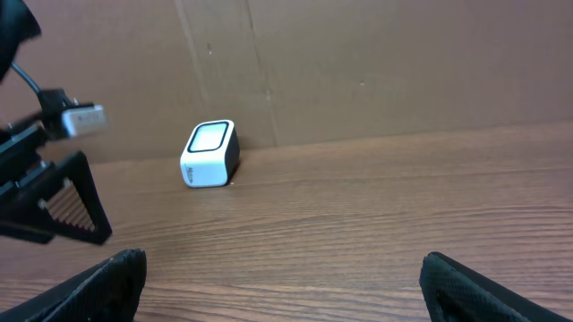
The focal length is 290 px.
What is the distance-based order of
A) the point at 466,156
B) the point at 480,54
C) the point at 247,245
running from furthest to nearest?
the point at 480,54
the point at 466,156
the point at 247,245

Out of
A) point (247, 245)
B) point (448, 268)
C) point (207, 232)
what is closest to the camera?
point (448, 268)

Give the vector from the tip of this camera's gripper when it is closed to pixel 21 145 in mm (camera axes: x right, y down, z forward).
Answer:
(-193, -45, 117)

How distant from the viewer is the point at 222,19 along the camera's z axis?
56.4 cm

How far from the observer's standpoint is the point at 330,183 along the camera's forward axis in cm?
47.7

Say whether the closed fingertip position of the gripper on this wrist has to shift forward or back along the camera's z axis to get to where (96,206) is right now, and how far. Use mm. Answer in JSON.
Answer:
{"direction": "forward", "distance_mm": 147}

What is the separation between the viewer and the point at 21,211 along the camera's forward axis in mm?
195

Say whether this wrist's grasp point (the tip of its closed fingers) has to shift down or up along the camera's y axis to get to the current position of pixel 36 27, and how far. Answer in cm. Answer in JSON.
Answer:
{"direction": "up", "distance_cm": 13.6}

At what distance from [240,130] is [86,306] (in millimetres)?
605

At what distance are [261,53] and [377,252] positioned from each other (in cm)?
43.2

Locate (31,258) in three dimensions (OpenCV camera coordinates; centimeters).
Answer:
(-38.6, 15.2, 44.0)

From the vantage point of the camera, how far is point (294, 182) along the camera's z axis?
50.1 cm

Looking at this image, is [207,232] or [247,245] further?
[207,232]

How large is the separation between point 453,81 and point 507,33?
10.5 centimetres

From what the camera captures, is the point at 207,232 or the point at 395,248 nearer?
the point at 395,248

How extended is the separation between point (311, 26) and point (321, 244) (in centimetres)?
39.7

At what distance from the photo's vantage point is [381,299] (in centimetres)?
27.6

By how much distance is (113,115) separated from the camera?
2.357 ft

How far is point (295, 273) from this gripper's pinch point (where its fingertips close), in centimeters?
24.8

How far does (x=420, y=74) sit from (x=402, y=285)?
1.324 ft

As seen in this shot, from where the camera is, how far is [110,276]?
0.255 ft

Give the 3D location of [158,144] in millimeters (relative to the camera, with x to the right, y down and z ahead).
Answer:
(-317, -38, 728)

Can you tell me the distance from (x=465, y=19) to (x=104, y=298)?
0.61 metres

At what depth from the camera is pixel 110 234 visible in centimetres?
25.4

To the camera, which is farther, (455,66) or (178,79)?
(178,79)

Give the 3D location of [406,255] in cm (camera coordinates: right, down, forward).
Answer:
(13.5, 10.5, 31.8)

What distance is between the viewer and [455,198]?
1.272 feet
